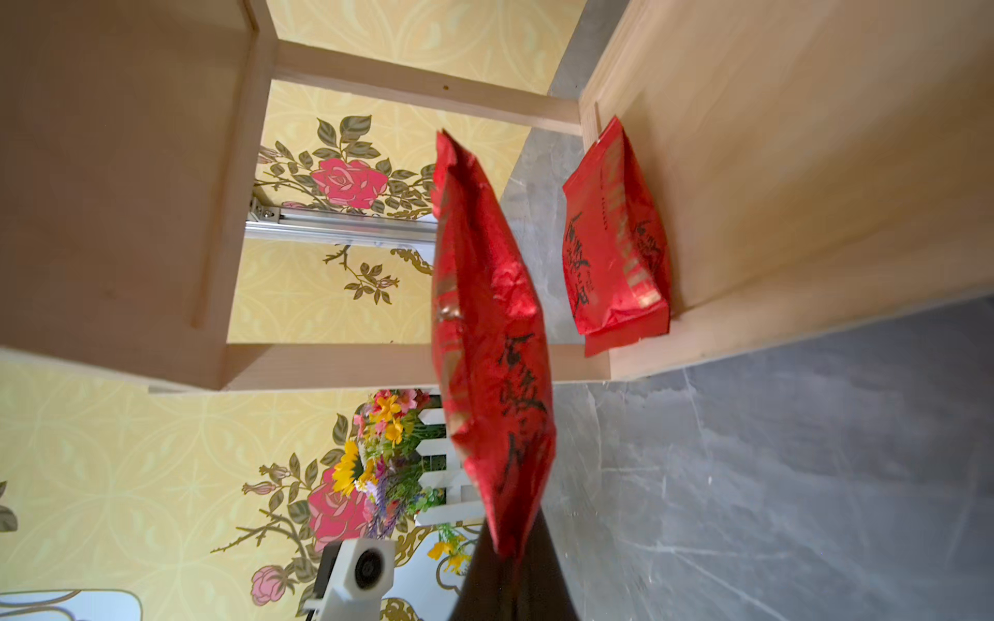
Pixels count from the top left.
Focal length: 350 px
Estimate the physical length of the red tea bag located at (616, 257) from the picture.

10.3 centimetres

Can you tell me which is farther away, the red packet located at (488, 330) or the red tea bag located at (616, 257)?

The red tea bag

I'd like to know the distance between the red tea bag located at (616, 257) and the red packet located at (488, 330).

9.4 centimetres

